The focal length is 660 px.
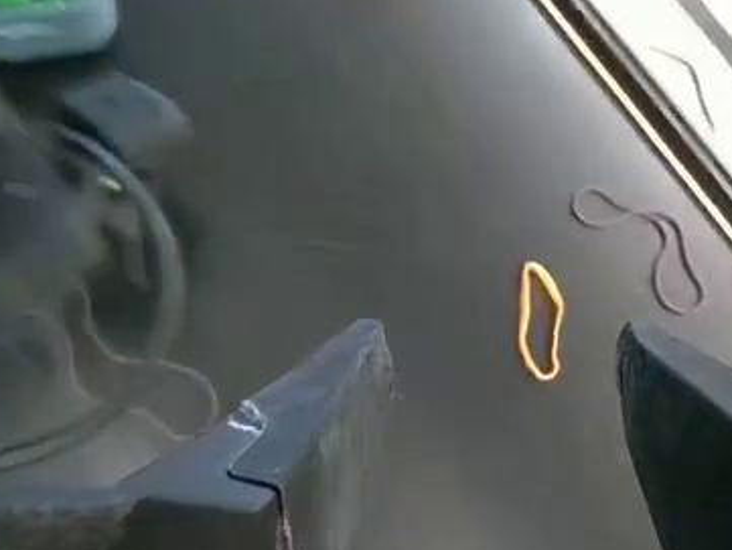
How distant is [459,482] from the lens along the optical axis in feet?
1.320

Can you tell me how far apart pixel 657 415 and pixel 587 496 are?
1.180ft

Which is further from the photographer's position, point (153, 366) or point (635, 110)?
point (635, 110)

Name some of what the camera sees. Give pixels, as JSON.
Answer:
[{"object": "dark band", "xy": [662, 222]}, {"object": "orange band", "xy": [544, 319]}]

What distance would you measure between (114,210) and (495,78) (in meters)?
0.289

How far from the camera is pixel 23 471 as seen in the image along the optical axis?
1.243 feet

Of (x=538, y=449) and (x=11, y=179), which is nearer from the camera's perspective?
(x=11, y=179)

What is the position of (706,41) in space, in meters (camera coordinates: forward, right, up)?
(1.620, 0.902, 0.619)

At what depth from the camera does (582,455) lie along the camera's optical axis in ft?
1.366

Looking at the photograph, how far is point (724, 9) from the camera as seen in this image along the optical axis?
1664mm

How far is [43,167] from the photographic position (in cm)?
27.3

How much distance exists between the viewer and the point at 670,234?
0.471 meters

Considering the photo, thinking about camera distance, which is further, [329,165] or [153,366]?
[329,165]

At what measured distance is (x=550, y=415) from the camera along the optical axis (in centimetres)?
42.1

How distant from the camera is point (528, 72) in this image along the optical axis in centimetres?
49.4

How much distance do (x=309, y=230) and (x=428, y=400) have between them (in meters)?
0.133

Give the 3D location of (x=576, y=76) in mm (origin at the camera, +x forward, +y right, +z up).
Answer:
(499, 167, 157)

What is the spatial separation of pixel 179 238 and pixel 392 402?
0.166 m
